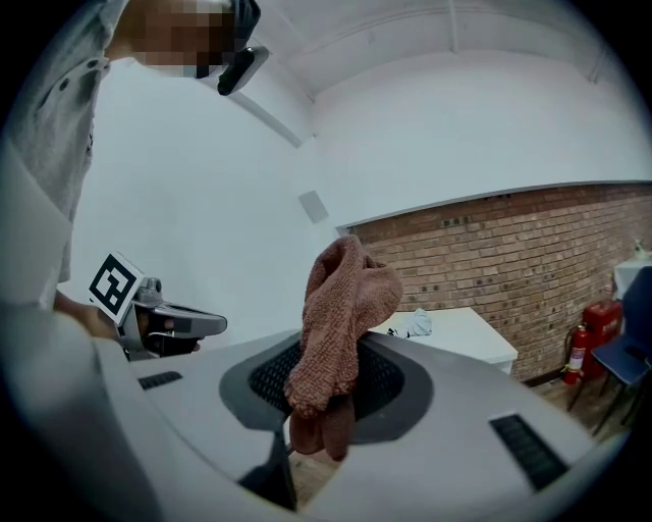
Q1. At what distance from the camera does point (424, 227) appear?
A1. 95.8 cm

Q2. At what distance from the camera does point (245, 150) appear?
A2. 73.7 cm

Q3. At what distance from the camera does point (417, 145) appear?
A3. 84.9 cm

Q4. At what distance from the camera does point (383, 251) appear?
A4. 110.2 cm

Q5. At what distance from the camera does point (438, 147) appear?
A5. 77.5 cm

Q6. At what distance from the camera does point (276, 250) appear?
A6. 84.2 cm

